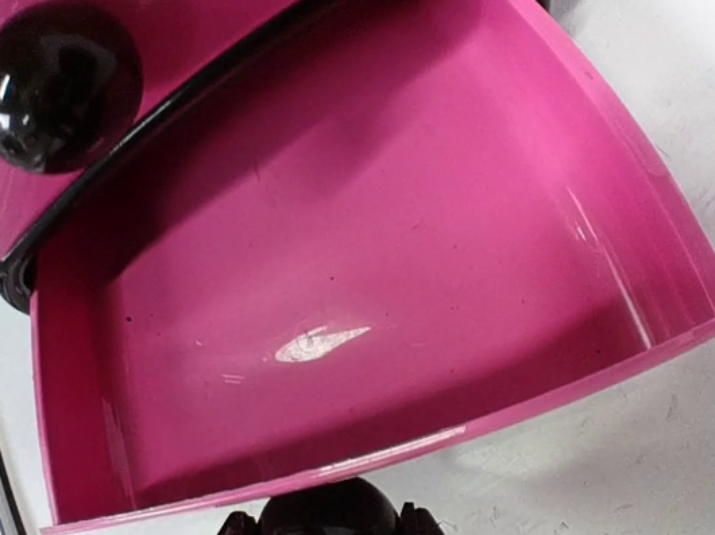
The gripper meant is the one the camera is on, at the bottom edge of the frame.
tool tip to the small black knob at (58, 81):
10.0 centimeters
